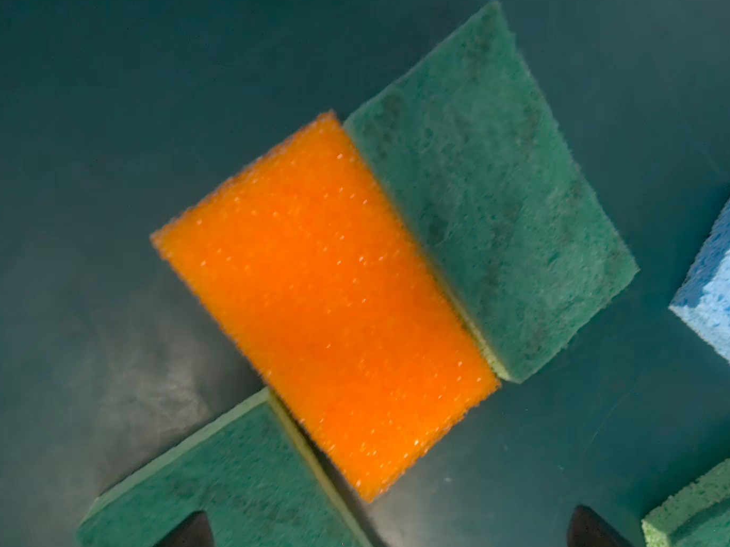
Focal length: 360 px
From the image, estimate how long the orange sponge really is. Approx. 113 mm.
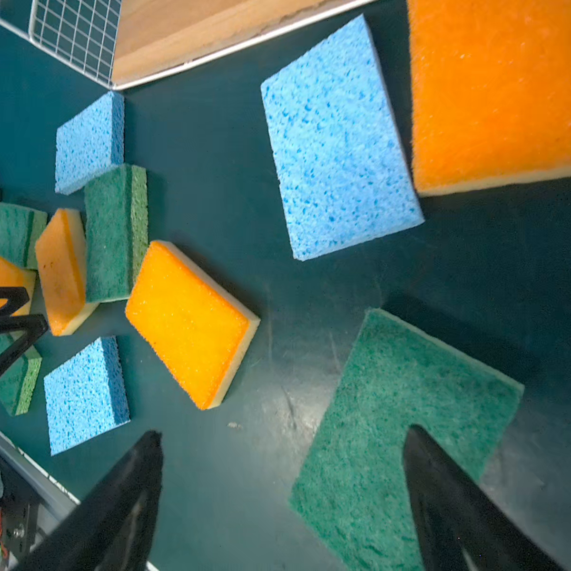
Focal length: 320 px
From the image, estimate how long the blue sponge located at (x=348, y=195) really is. Approx. 124 mm.
